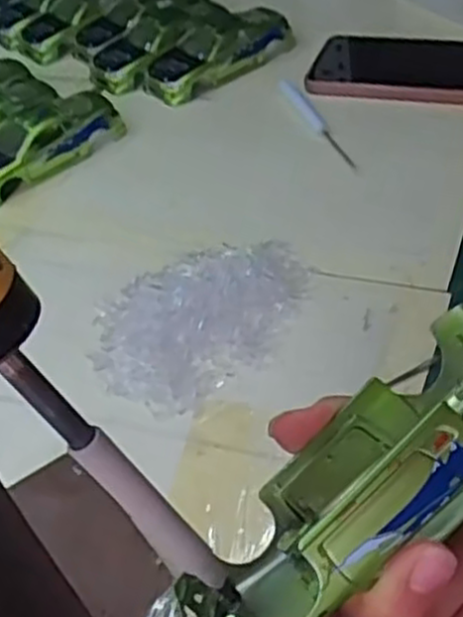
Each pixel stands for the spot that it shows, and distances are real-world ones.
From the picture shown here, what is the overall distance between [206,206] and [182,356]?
133mm

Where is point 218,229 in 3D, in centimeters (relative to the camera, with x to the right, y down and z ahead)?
(-0.7, -4.8, 50.6)

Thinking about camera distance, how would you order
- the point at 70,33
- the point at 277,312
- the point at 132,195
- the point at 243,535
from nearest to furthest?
the point at 243,535
the point at 277,312
the point at 132,195
the point at 70,33

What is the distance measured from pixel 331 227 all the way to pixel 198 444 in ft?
0.565

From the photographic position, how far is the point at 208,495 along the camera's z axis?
1.196 ft

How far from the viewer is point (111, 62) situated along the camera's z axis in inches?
25.83

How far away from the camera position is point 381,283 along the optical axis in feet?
1.479

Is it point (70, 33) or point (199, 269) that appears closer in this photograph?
point (199, 269)

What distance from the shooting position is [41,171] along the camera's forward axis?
0.570 meters

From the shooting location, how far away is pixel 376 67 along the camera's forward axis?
24.71 inches

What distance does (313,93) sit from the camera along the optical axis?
606 mm

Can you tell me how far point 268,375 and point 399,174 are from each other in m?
0.185

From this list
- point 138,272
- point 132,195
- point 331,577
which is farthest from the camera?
point 132,195

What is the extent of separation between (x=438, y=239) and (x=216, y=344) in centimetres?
15.3

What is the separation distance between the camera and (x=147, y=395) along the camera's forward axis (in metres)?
0.414

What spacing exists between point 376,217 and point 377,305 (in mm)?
77

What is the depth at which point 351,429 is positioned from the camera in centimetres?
24.5

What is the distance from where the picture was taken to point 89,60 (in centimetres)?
67.5

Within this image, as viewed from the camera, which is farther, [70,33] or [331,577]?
[70,33]

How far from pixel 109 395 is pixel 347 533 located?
0.798 feet

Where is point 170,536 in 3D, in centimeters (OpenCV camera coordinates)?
(-1.7, 6.3, 21.3)

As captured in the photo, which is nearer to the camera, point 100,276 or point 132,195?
point 100,276

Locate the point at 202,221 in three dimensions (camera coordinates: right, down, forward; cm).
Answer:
(-1.8, -5.4, 51.7)
